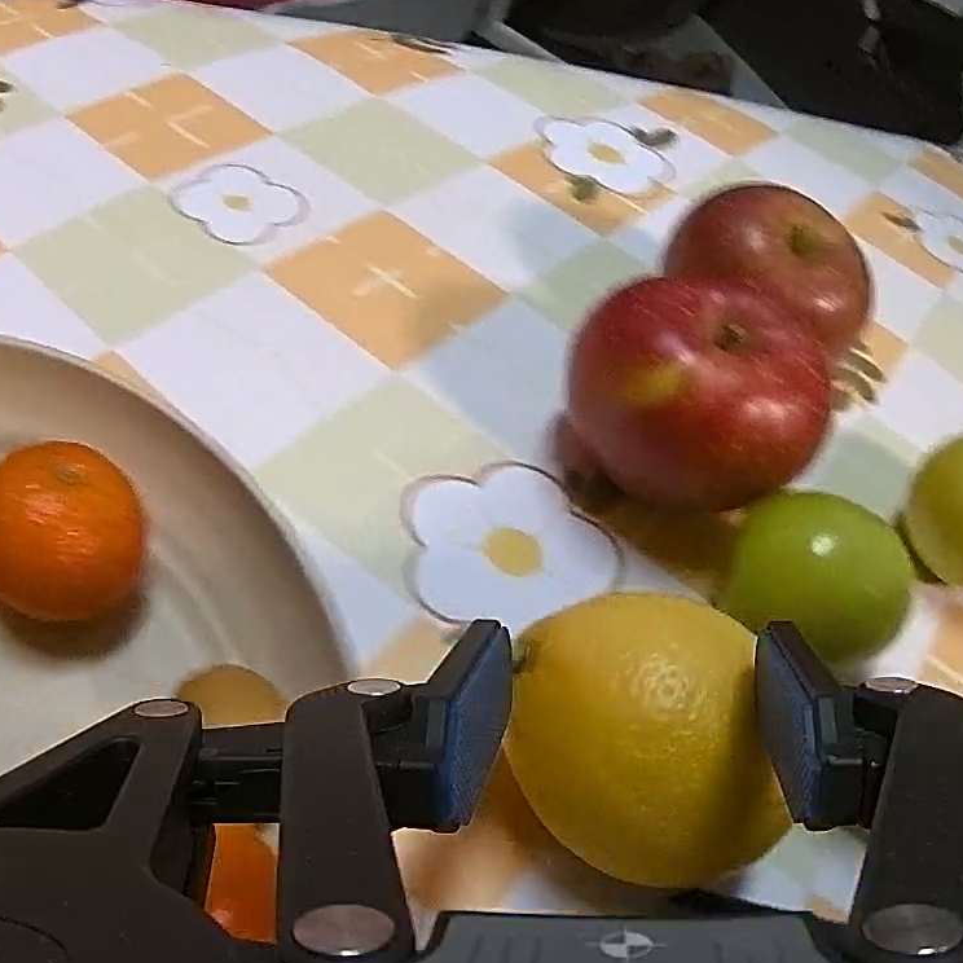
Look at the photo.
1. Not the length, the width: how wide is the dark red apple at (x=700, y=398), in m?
Approximately 0.065 m.
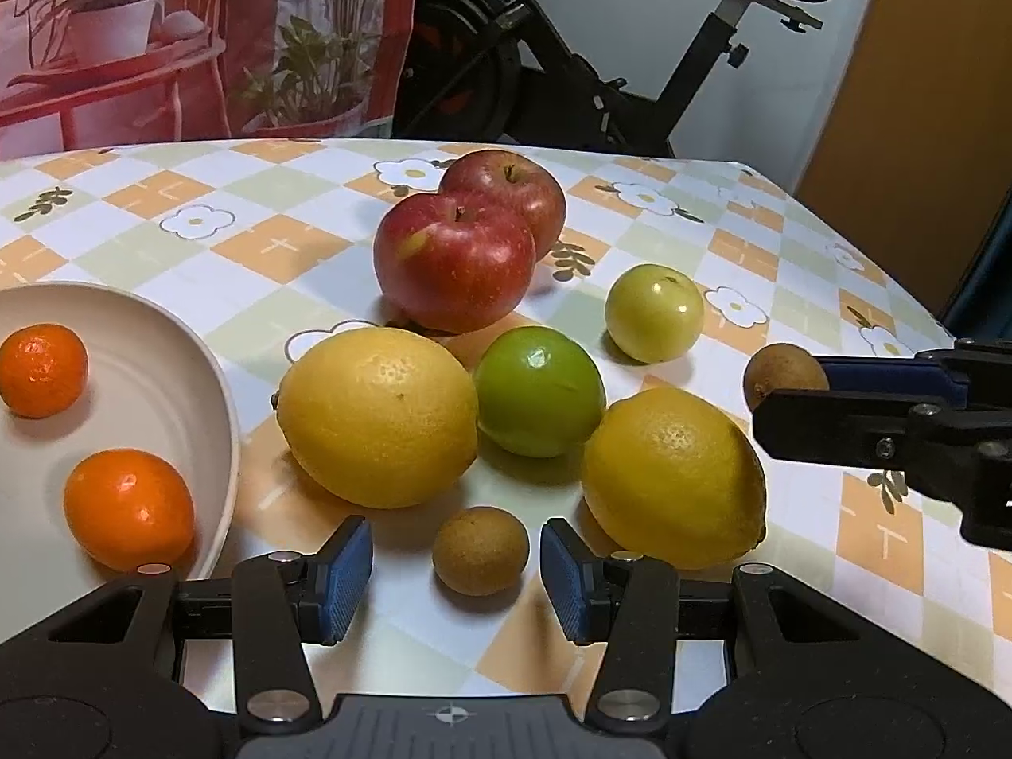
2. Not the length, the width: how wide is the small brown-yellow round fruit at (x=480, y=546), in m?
Approximately 0.027 m.
